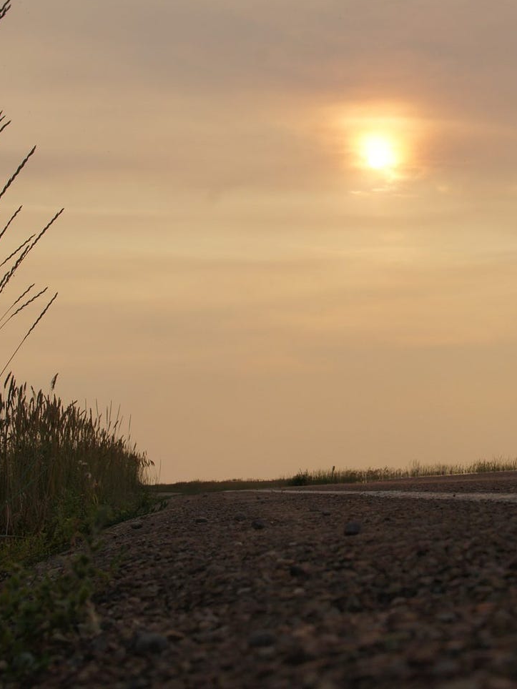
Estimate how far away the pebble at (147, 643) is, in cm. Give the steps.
Opposite edges: (130, 643), (168, 642)
Actual size ≈ 13.2 cm
Size in the image = √((168 - 130)² + (643 - 642)²) = 38 px
Focal length ≈ 930 px
Distance = focal length × actual size / size in the image = 930 × 13.2 / 38 = 323.1 cm
